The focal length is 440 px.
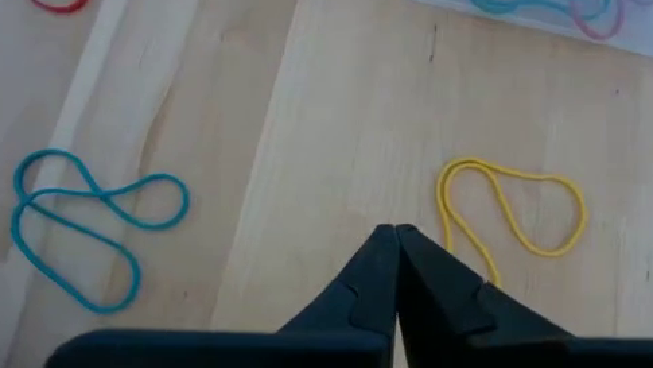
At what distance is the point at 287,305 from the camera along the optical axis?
0.20 meters

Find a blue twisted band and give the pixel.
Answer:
[101, 193]

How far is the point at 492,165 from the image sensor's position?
0.690 feet

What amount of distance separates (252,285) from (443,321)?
143 mm

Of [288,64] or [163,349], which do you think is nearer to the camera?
[163,349]

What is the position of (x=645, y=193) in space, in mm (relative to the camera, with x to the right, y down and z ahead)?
(161, 5, 209)

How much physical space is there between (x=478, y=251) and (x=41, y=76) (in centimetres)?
22.4

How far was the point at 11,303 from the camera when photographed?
194mm

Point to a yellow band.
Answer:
[509,208]

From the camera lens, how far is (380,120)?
0.700ft

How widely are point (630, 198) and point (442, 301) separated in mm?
193

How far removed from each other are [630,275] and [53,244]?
26.8 cm

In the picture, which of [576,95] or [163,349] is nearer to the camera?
[163,349]

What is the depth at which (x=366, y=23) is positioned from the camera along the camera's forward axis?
8.76 inches

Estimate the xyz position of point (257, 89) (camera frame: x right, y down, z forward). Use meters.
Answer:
(-0.033, -0.046, 0.215)

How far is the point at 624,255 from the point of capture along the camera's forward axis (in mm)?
204

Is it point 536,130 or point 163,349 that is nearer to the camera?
point 163,349

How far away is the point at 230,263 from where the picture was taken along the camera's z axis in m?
0.20

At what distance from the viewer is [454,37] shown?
0.729ft
